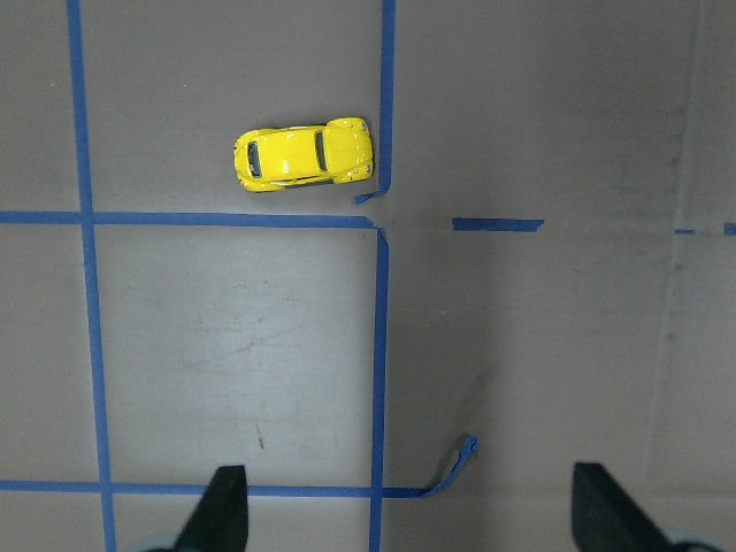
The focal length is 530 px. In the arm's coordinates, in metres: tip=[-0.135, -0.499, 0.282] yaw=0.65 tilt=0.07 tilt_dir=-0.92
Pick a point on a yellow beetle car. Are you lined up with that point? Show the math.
Yellow beetle car: at (334, 152)
Going straight down, the gripper lands at: (385, 288)
Error right in the image ≈ -0.039 m
Error up in the image ≈ 0.109 m
Image right, in the arm's axes = (cos(yaw), sin(yaw)) = (cos(0.65), sin(0.65)) = (0.796, 0.605)
Image up, in the arm's axes = (-sin(yaw), cos(yaw)) = (-0.605, 0.796)
Move = error right × image right + error up × image up = -0.039 × (0.796, 0.605) + 0.109 × (-0.605, 0.796) = (-0.097, 0.063) m
New position = tip + move = (-0.135, -0.499) + (-0.097, 0.063) = (-0.232, -0.436) m
Length of the move = √((-0.097)² + 0.063²) = 0.116 m
Lined up (within 0.02 m)? 0.116 ≥ 0.02, so no
